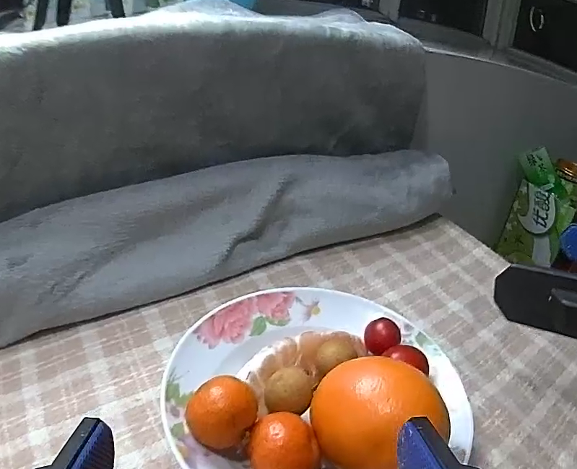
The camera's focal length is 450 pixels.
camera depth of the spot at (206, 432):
19.2 cm
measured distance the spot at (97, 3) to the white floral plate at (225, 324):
56.7 cm
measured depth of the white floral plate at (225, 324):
27.4 cm
